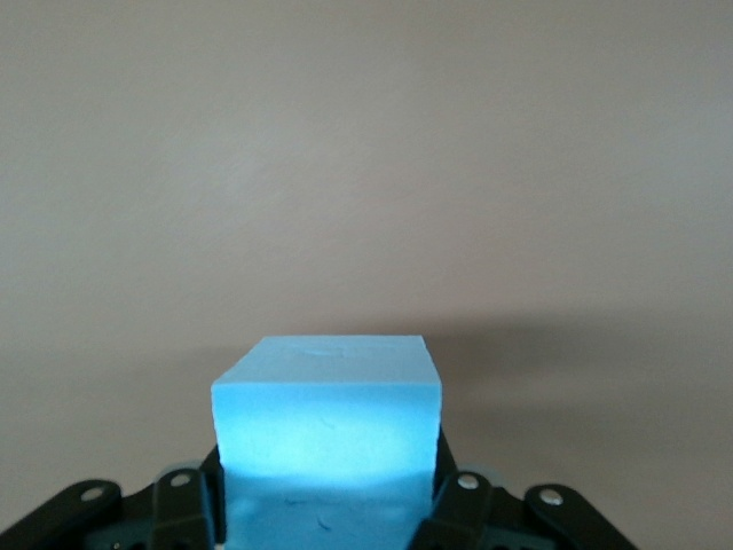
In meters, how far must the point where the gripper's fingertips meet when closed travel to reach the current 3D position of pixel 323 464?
0.05

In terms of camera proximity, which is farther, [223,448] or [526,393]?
[526,393]

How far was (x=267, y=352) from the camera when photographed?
0.15m

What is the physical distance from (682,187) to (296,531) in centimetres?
25.3

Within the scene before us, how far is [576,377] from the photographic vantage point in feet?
0.80

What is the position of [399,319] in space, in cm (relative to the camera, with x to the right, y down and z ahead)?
(1.6, 2.3, 24.5)

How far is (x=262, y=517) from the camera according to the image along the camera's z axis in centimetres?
11.6

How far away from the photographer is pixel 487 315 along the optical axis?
0.24m

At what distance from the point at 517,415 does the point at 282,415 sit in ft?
0.57

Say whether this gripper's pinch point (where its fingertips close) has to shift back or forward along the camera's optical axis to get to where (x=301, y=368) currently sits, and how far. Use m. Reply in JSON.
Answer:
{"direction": "back", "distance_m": 0.036}

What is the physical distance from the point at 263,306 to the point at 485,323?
12.2 centimetres

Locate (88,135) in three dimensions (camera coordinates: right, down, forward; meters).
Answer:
(-0.155, -0.078, 0.243)

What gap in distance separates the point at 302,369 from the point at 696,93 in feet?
0.84

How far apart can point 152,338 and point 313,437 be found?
171 millimetres

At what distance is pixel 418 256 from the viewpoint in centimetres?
24.3

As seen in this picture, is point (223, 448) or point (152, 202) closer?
point (223, 448)

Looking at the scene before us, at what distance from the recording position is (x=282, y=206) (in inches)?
9.55

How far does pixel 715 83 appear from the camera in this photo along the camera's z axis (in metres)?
0.23

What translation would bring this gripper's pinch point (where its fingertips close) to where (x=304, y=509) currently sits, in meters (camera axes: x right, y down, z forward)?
(-0.006, 0.001, -0.048)

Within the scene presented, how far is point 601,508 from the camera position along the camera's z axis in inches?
9.72

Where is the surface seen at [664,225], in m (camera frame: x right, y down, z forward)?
(0.161, -0.028, 0.239)

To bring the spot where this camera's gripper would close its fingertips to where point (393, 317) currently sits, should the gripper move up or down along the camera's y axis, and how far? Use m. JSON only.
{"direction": "up", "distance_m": 0.037}

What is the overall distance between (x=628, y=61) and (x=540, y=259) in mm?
116

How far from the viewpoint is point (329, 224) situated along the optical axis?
0.796 feet
